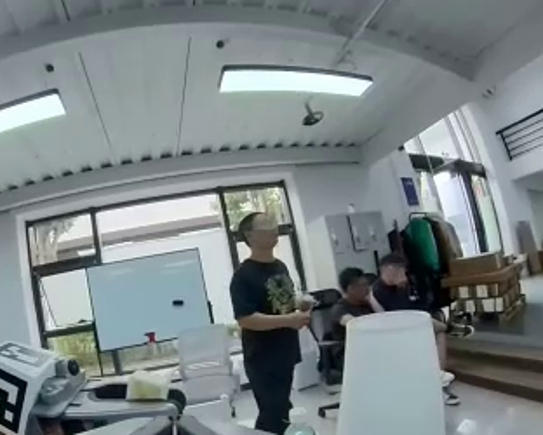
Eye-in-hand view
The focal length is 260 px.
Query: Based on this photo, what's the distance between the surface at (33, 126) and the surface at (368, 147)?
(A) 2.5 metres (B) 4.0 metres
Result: B
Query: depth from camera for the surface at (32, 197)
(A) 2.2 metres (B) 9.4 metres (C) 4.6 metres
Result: A
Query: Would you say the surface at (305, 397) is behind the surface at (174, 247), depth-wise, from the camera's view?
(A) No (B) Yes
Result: A
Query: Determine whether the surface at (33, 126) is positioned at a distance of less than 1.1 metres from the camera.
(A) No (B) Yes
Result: A
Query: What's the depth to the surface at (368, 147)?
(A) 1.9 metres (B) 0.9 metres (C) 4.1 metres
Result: C
